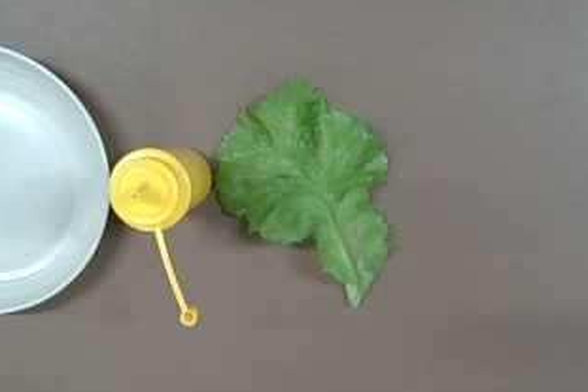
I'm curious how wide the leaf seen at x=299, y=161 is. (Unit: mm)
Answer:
144 millimetres
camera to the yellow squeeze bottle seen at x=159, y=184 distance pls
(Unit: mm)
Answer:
408 millimetres
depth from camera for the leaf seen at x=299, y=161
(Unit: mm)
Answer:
546 millimetres
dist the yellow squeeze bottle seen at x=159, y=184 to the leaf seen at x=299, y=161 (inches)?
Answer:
6.4 inches
